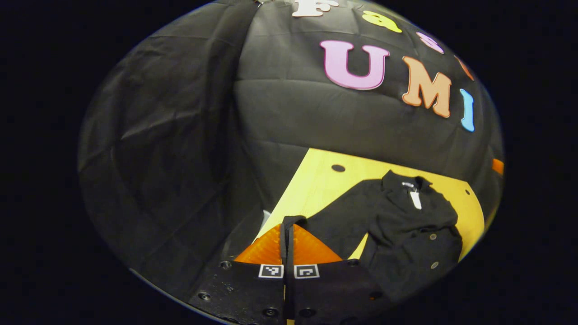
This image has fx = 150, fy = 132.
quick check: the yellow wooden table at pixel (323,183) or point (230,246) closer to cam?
It's the yellow wooden table at pixel (323,183).
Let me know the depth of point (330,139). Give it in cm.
Around 62.6 centimetres.
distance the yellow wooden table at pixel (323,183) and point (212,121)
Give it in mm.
Looks like 475 millimetres.
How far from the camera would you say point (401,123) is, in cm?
Roughly 47.8 centimetres from the viewpoint.
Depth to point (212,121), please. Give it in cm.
About 47.3 centimetres.
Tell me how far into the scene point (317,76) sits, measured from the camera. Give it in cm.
It's 50.0 centimetres away.
